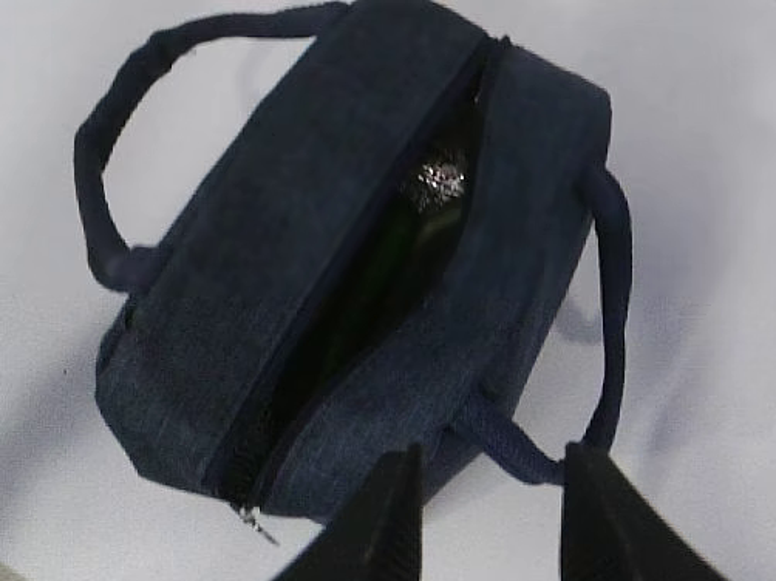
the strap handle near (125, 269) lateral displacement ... 12.5cm to the left
